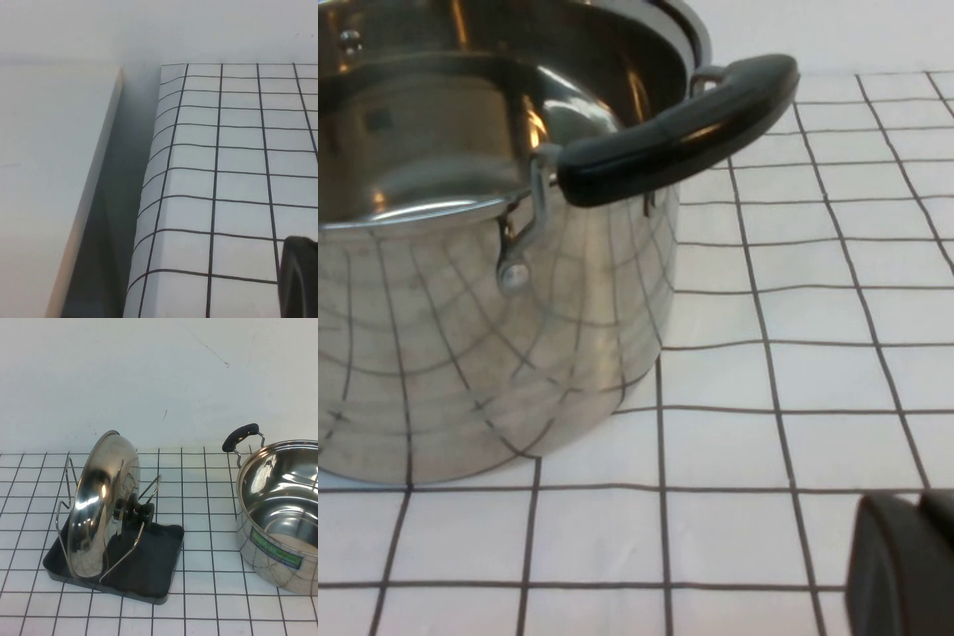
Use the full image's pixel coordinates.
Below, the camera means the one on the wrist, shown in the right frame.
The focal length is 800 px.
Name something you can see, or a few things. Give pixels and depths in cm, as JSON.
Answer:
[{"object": "steel pot", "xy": [421, 252], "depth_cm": 23.0}]

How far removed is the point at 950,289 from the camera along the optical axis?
1.378 feet

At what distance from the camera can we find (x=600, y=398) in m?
0.328

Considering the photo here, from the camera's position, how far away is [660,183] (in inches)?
7.52

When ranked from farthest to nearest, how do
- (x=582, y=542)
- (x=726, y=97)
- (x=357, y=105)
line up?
1. (x=357, y=105)
2. (x=582, y=542)
3. (x=726, y=97)

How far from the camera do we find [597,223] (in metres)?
0.261

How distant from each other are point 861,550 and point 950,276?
346 millimetres

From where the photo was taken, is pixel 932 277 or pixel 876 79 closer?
pixel 932 277

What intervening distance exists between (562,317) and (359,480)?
0.110m

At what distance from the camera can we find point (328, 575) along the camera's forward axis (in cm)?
28.3

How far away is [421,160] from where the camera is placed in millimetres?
438

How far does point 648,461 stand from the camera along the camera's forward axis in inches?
12.91

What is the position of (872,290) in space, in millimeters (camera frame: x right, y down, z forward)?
(119, -14, 417)

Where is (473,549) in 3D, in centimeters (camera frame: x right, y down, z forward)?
(-6.0, 8.6, 29.4)

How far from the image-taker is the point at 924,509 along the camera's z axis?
11.0 centimetres

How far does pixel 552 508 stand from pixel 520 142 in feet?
0.707

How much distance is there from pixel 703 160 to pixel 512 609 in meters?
0.171

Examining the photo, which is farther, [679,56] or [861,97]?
[861,97]
